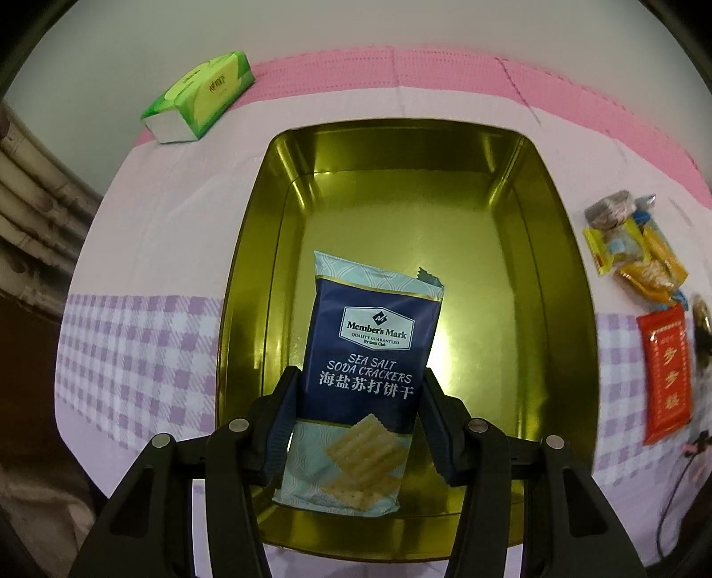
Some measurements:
Estimate the camera's range to the spot at pixel [394, 360]. Roughly is fine. Spell it out. -> Ten centimetres
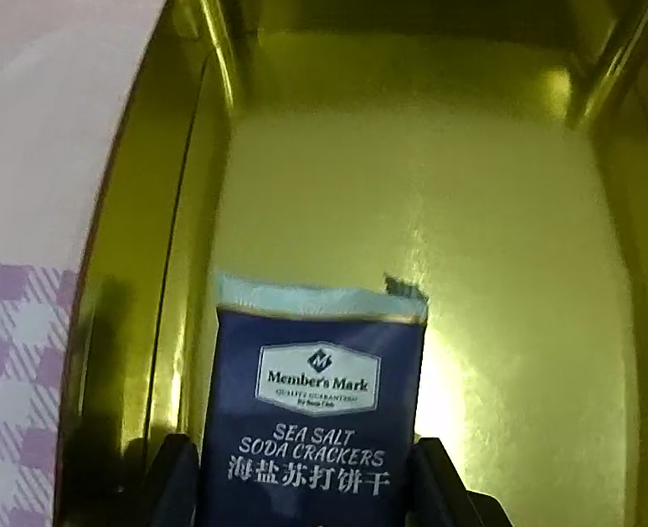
Estimate the camera's range to the spot at pixel [148, 525]. Roughly is fine. Spell it out. -> Eight centimetres
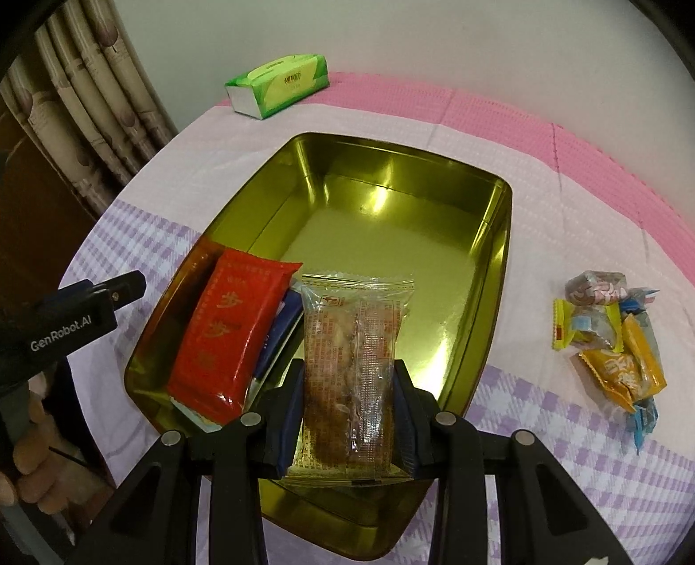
Estimate the camera's range to the spot at pixel [120, 268]. Roughly is fine. Spell it out. -> Twenty-three centimetres
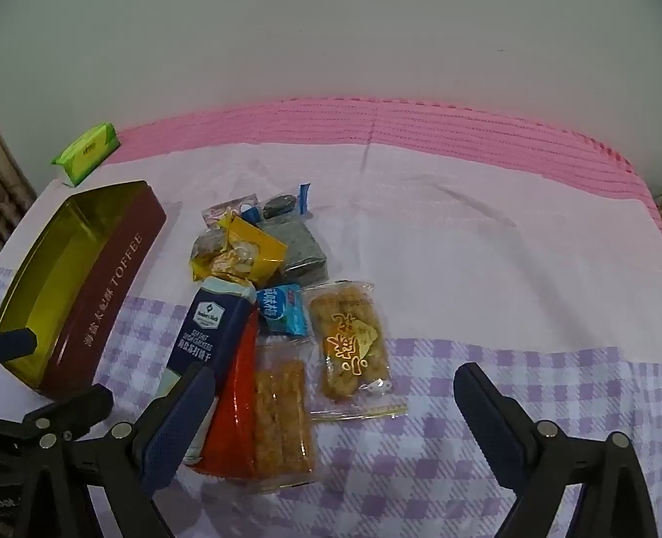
Estimate the camera's range to the spot at pixel [243, 247]. Roughly is fine. Spell it out. -> Twenty-one centimetres
